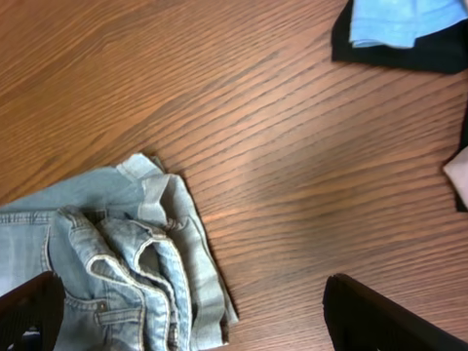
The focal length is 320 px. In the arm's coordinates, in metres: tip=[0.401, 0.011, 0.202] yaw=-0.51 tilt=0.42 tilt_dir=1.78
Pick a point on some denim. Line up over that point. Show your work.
Denim: at (108, 229)
Going straight down, the gripper lands at: (257, 186)
Gap right in the picture: about -0.141 m
Gap up in the picture: about -0.045 m
Picture right, in the arm's axes = (cos(yaw), sin(yaw)) = (cos(-0.51), sin(-0.51)) = (0.873, -0.488)
Picture up, in the arm's axes = (-sin(yaw), cos(yaw)) = (0.488, 0.873)
Move = gap right * picture right + gap up * picture up = -0.141 * (0.873, -0.488) + (-0.045) * (0.488, 0.873) = (-0.145, 0.030) m
Target = tip + move = (0.401, 0.011) + (-0.145, 0.030) = (0.256, 0.041) m
Length of the move = sqrt((-0.145)^2 + 0.030^2) = 0.148 m
Lined up before moving (within 0.02 m)? 0.148 >= 0.02, so no
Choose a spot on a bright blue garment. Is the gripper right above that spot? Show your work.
Bright blue garment: at (389, 22)
Going straight down, the gripper lands at: (257, 186)
Gap right in the picture: about 0.094 m
Gap up in the picture: about 0.129 m
Picture right, in the arm's axes = (cos(yaw), sin(yaw)) = (cos(-0.51), sin(-0.51)) = (0.873, -0.488)
Picture up, in the arm's axes = (-sin(yaw), cos(yaw)) = (0.488, 0.873)
Move = gap right * picture right + gap up * picture up = 0.094 * (0.873, -0.488) + 0.129 * (0.488, 0.873) = (0.145, 0.067) m
Target = tip + move = (0.401, 0.011) + (0.145, 0.067) = (0.546, 0.078) m
Length of the move = sqrt(0.145^2 + 0.067^2) = 0.160 m
Lined up (within 0.02 m)? 0.160 >= 0.02, so no
